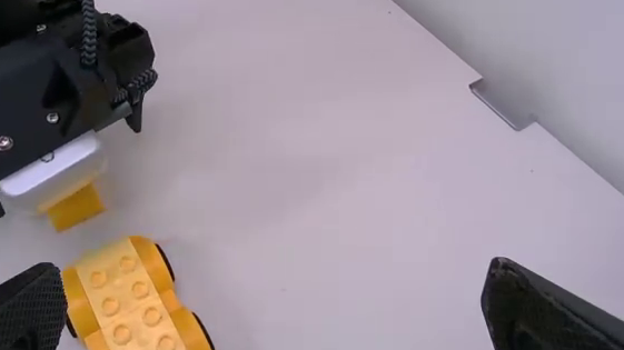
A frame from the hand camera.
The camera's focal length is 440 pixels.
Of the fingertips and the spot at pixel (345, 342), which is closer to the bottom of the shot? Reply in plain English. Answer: The spot at pixel (345, 342) is nearer the bottom of the shot than the fingertips.
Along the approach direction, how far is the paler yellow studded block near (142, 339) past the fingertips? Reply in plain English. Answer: The fingertips would draw level with the paler yellow studded block near (142, 339) after a forward move of 0.076 metres.
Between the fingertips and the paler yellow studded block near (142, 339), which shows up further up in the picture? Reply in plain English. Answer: The fingertips are further up in the picture.
